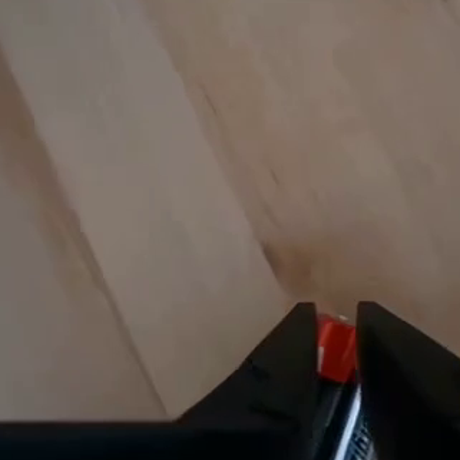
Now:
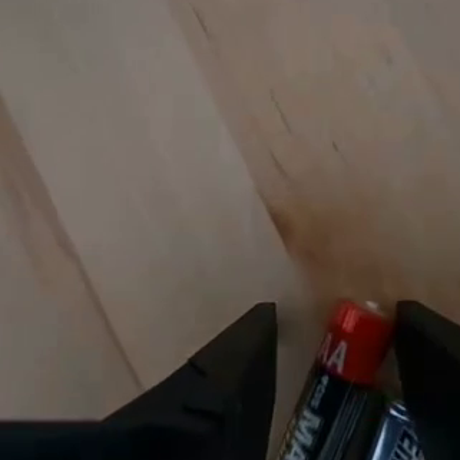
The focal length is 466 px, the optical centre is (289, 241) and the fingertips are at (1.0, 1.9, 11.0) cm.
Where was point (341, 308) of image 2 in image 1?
[320, 321]
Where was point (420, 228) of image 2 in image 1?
[384, 259]
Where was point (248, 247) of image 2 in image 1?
[245, 276]
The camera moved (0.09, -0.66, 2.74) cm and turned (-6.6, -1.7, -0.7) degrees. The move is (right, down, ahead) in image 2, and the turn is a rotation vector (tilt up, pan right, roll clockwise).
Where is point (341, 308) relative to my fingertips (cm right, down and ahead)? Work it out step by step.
Match in image 1: (320, 321)
Lens distortion: small
Without the rotation = (320, 321) rotated by (6.6, 1.7, 0.7) degrees = (333, 267)
Parallax in y = 267 - 308 = -41 px
Pixels from centre = 267 - 241 = 26 px
Depth = (focal length * move down - pixels from centre * move ahead) / parallax = (466 * (-0.66) - 26 * 2.74) / (-41) = (-307.56 - 71.24) / (-41) = -378.8 / (-41) = 9.2 cm
Right of the camera = (x - centre x) * depth / focal length = (341 - 289) * 9.2 / 466 = 1.0 cm
Down from the camera = (y - centre y) * depth / focal length = (308 - 241) * 9.2 / 466 = 1.3 cm
Offset = (right, down, depth) - fingertips = (1.0, 1.3, 9.2) - (1.0, 1.9, 11.0) = (0.0, -0.6, -1.8) cm
Would closing now pinch that exact spot? maybe
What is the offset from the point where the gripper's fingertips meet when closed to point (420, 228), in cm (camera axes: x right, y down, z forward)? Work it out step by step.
Match in image 1: (384, 259)
Lens distortion: small
Without the rotation = (384, 259) rotated by (6.6, 1.7, 0.7) degrees = (399, 206)
Parallax in y = 206 - 228 = -22 px
Pixels from centre = 206 - 241 = -35 px
Depth = (focal length * move down - pixels from centre * move ahead) / parallax = (466 * (-0.66) - (-35) * 2.74) / (-22) = (-307.56 - (-95.9)) / (-22) = -211.66 / (-22) = 9.6 cm
Right of the camera = (x - centre x) * depth / focal length = (420 - 289) * 9.6 / 466 = 2.7 cm
Down from the camera = (y - centre y) * depth / focal length = (228 - 241) * 9.6 / 466 = -0.3 cm
Offset = (right, down, depth) - fingertips = (2.7, -0.3, 9.6) - (1.0, 1.9, 11.0) = (1.7, -2.2, -1.4) cm
Would closing now pinch that exact spot? no
